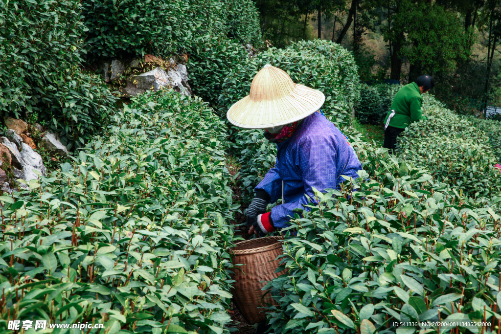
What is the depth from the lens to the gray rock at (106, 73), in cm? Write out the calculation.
Edge pixels: (106, 62), (106, 83)
True size parallel to the image plane ≈ 35.8 cm
Size in pixels = 83 − 62 = 21 px
Focal length ≈ 340 px
Distance = focal length × true size ÷ size in pixels = 340 × 35.8 ÷ 21 = 579.6 cm
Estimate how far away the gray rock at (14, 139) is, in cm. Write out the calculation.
Edge pixels: (6, 130), (21, 146)
True size parallel to the image plane ≈ 22.5 cm
Size in pixels = √((21 − 6)² + (146 − 130)²) = 22 px
Distance = focal length × true size ÷ size in pixels = 340 × 22.5 ÷ 22 = 347.7 cm
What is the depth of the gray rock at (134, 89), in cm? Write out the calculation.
Edge pixels: (124, 90), (144, 90)
True size parallel to the image plane ≈ 33.5 cm
Size in pixels = 144 − 124 = 20 px
Distance = focal length × true size ÷ size in pixels = 340 × 33.5 ÷ 20 = 569.5 cm
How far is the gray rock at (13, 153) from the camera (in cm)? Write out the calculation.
Edge pixels: (3, 136), (20, 169)
True size parallel to the image plane ≈ 37.2 cm
Size in pixels = √((20 − 3)² + (169 − 136)²) = 37 px
Distance = focal length × true size ÷ size in pixels = 340 × 37.2 ÷ 37 = 341.8 cm
